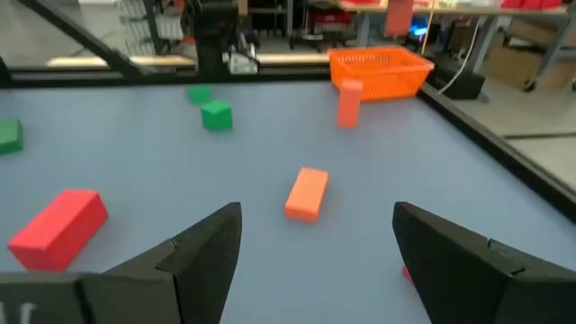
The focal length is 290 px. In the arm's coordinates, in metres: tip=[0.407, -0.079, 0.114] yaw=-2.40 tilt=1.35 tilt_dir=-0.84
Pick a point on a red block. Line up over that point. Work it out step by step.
Red block: at (47, 244)
Where the gripper would land: below the image
Gap right in the image ≈ -0.179 m
Gap up in the image ≈ 0.057 m
Image right, in the arm's axes = (cos(yaw), sin(yaw)) = (cos(-2.40), sin(-2.40)) = (-0.737, -0.675)
Image up, in the arm's axes = (-sin(yaw), cos(yaw)) = (0.675, -0.737)
Move = gap right × image right + gap up × image up = -0.179 × (-0.737, -0.675) + 0.057 × (0.675, -0.737) = (0.170, 0.079) m
Target = tip + move = (0.407, -0.079) + (0.170, 0.079) = (0.577, 0.000) m
Length of the move = √(0.170² + 0.079²) = 0.187 m
Lined up before the move (within 0.02 m)? 0.187 ≥ 0.02, so no
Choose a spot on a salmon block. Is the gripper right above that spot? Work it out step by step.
Salmon block: at (307, 193)
Where the gripper would land: below the image
Gap right in the image ≈ 0.008 m
Gap up in the image ≈ 0.133 m
Image right, in the arm's axes = (cos(yaw), sin(yaw)) = (cos(-2.40), sin(-2.40)) = (-0.737, -0.675)
Image up, in the arm's axes = (-sin(yaw), cos(yaw)) = (0.675, -0.737)
Move = gap right × image right + gap up × image up = 0.008 × (-0.737, -0.675) + 0.133 × (0.675, -0.737) = (0.084, -0.103) m
Target = tip + move = (0.407, -0.079) + (0.084, -0.103) = (0.491, -0.182) m
Length of the move = √(0.084² + (-0.103)²) = 0.133 m
Lined up (within 0.02 m)? 0.133 ≥ 0.02, so no
